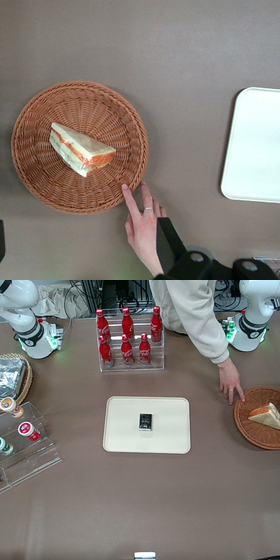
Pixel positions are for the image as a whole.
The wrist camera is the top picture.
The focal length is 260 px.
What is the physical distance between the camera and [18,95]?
1.854ft

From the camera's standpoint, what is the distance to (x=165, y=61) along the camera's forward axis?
0.575 m

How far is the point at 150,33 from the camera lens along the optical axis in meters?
0.559

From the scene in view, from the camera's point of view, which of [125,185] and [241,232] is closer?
[125,185]

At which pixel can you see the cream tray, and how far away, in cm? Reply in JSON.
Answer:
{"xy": [261, 146], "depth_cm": 63.2}

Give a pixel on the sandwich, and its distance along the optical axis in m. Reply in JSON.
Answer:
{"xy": [80, 149], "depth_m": 0.494}

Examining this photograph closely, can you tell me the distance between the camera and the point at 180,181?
63.9cm

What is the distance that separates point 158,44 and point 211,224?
1.472ft

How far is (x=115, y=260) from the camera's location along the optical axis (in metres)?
0.674

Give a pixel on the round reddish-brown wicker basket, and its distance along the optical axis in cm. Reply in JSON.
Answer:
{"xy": [32, 166], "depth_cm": 57.6}

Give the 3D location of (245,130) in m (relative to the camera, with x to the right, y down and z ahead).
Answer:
(0.238, -0.023, 0.620)

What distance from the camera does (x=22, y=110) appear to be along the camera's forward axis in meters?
0.525

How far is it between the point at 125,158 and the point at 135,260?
28.1 centimetres

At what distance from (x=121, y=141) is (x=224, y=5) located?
361 millimetres

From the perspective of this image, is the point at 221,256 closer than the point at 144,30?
No

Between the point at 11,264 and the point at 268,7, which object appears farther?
the point at 11,264

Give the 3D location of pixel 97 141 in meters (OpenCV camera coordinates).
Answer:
(-0.094, 0.003, 0.569)

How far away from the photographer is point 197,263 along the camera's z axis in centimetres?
10.6

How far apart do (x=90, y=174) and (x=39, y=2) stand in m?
0.389

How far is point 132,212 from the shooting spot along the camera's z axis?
550 millimetres
